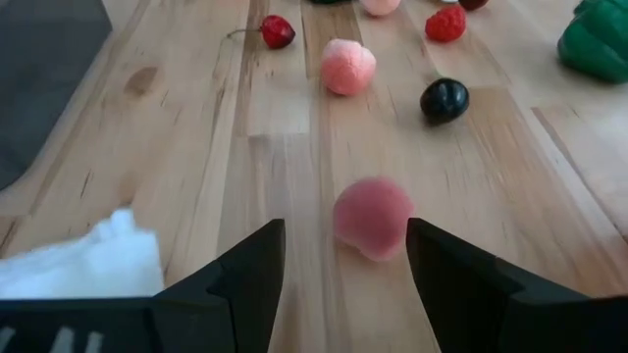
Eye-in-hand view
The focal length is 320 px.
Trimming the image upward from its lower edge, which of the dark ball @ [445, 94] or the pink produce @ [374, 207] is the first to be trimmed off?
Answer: the pink produce
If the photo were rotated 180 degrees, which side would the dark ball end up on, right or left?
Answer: left
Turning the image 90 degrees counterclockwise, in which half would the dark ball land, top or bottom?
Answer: top
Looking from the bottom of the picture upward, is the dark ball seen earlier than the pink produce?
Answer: no
